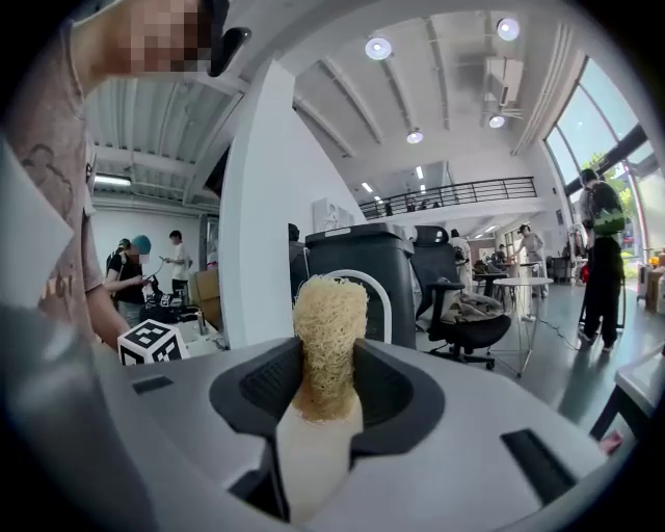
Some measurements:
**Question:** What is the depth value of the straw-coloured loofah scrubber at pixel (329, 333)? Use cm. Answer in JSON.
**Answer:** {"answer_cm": 9.6}

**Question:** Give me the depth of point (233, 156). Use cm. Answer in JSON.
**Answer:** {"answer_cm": 62.8}

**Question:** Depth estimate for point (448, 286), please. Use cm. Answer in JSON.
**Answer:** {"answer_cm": 68.9}

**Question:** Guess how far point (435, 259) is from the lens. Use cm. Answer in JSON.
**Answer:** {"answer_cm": 111.9}

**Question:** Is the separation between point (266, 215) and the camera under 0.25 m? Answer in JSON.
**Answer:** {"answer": false}

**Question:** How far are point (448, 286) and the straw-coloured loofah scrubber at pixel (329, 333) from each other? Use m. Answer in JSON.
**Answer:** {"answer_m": 0.849}

